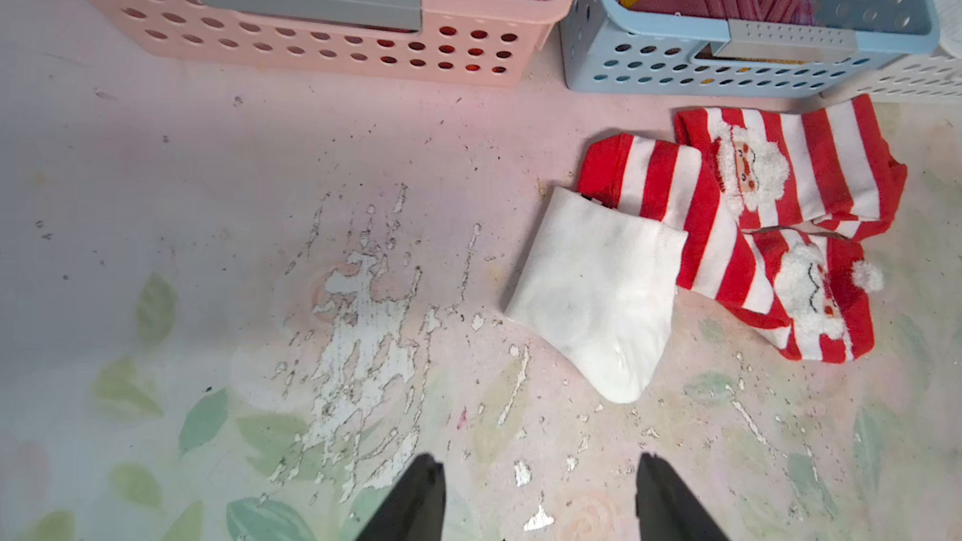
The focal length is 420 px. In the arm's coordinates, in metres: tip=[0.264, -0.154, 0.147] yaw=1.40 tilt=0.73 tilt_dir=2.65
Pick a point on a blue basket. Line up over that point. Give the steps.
Blue basket: at (668, 65)
Where the gripper would land: (472, 377)
Error right in the picture ≈ 0.103 m
Error up in the picture ≈ 0.162 m
Picture right, in the arm's axes = (cos(yaw), sin(yaw)) = (cos(1.40), sin(1.40)) = (0.170, 0.985)
Picture up, in the arm's axes = (-sin(yaw), cos(yaw)) = (-0.985, 0.170)
Move = error right × picture right + error up × picture up = 0.103 × (0.170, 0.985) + 0.162 × (-0.985, 0.170) = (-0.142, 0.129) m
Goal = tip + move = (0.264, -0.154) + (-0.142, 0.129) = (0.122, -0.025) m
Length of the move = √((-0.142)² + 0.129²) = 0.192 m
Already lined up (within 0.02 m)? 0.192 ≥ 0.02, so no
